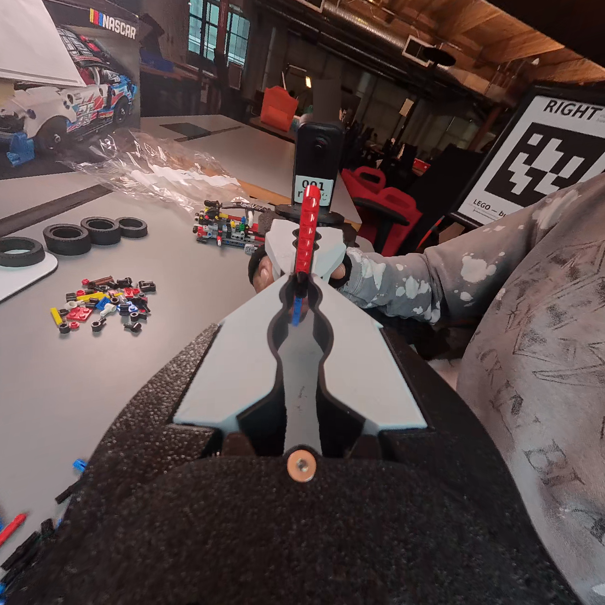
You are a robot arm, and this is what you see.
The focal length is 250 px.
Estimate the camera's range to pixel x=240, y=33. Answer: 4.463 m
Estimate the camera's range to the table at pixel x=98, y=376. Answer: 0.225 m
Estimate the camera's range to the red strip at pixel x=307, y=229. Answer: 0.129 m
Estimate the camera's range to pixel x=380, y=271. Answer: 0.384 m
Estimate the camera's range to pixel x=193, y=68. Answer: 3.698 m
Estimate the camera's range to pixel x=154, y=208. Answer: 0.482 m
